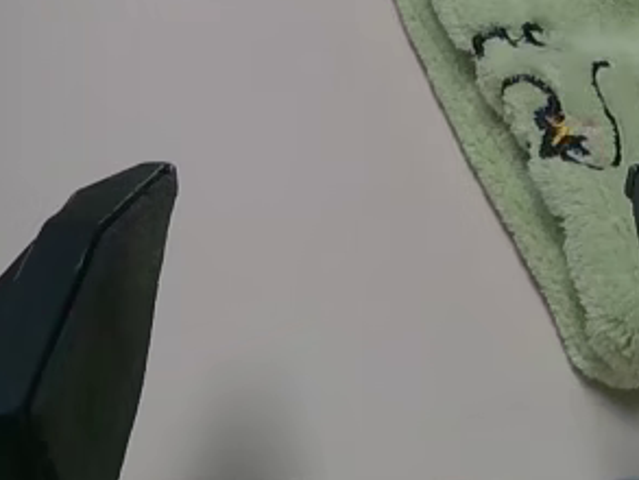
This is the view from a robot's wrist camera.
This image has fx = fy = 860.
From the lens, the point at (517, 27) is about 20.5 centimeters away.
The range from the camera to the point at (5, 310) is 9.0 centimeters.
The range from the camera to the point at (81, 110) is 19.4 centimeters.
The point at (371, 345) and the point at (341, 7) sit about 9.7 centimeters from each other.
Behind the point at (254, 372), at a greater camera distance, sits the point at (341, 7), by 5.9 centimeters.
